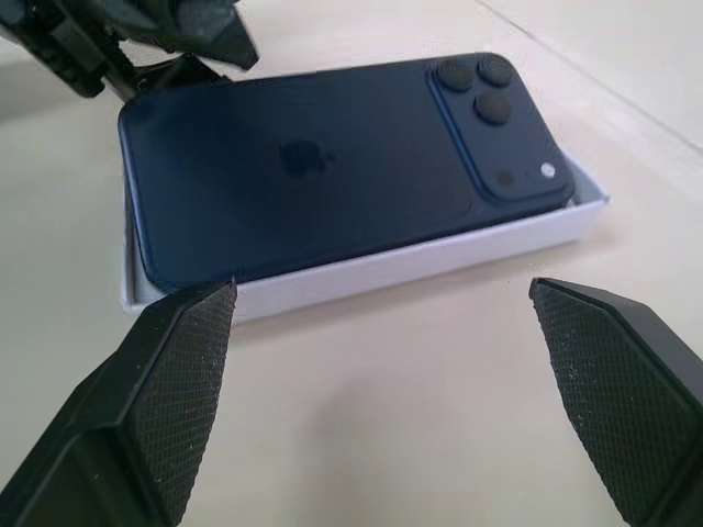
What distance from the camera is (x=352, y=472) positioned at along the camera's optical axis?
0.12 metres

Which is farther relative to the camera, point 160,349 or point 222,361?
point 222,361

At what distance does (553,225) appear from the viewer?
0.18m

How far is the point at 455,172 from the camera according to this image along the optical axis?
181 mm

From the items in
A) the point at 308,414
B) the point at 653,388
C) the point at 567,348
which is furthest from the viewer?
the point at 308,414

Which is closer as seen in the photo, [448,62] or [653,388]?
[653,388]

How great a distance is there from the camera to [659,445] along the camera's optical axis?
6.1 cm

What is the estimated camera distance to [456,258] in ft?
0.58

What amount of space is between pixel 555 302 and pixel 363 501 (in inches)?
2.92

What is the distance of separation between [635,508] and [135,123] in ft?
0.61

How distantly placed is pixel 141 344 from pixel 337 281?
0.327 feet

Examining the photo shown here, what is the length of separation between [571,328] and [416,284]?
0.09 meters

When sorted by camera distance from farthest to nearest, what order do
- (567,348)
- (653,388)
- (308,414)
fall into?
(308,414)
(567,348)
(653,388)

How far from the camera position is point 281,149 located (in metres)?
0.17

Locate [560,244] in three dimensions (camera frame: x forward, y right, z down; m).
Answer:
(0.191, 0.094, -0.008)

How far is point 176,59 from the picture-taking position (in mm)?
196

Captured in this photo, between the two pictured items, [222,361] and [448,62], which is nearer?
[222,361]

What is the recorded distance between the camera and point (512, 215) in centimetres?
17.9

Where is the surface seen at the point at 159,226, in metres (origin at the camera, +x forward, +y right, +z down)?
(0.152, -0.065, -0.013)

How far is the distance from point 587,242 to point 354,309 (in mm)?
111

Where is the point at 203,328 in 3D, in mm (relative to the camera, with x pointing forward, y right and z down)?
(81, -26, 12)

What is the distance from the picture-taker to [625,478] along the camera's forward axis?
6.8 cm

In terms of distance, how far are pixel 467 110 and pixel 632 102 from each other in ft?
0.50
